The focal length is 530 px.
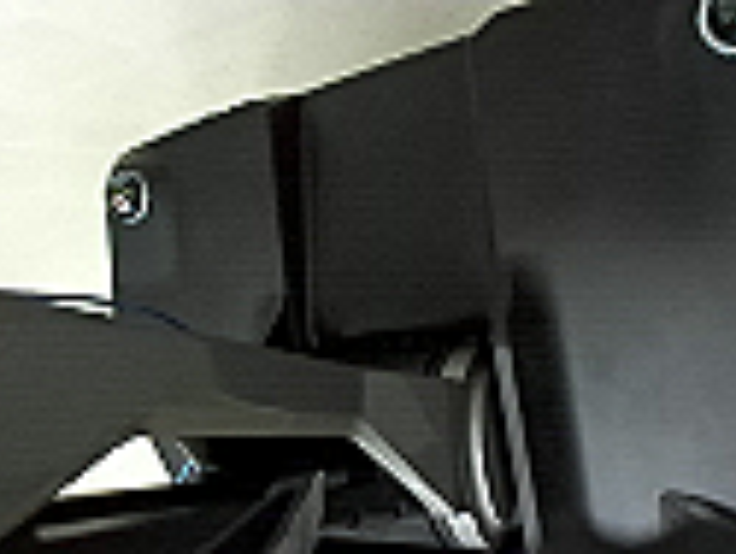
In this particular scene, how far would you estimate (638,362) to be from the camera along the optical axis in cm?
33.3

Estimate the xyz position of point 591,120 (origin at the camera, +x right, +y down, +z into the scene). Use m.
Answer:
(0.150, -0.105, 0.344)

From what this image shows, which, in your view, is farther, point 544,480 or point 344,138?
point 344,138

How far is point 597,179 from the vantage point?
13.52 inches

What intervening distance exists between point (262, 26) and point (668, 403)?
73.1 centimetres

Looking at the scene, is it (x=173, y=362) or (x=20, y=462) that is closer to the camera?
(x=20, y=462)

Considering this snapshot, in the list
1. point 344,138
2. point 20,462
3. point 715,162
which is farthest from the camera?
point 344,138

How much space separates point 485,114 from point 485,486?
0.818ft

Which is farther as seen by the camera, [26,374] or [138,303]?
[138,303]

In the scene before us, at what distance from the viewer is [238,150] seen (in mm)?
502

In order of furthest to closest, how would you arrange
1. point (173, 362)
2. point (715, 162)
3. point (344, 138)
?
1. point (344, 138)
2. point (715, 162)
3. point (173, 362)

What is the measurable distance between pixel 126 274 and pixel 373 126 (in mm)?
300

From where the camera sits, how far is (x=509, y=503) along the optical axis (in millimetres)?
328

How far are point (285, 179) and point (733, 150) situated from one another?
1.148 ft

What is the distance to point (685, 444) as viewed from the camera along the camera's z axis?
32.2cm

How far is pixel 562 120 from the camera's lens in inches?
13.87

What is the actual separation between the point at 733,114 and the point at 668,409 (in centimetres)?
18.9

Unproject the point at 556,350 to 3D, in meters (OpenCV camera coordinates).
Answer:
(0.128, 0.050, 0.351)

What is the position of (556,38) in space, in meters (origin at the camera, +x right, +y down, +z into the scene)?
(0.129, -0.163, 0.353)

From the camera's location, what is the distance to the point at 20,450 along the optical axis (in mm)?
141

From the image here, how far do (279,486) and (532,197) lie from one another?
28.3 centimetres

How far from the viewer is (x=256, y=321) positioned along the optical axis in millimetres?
486

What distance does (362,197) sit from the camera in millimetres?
478
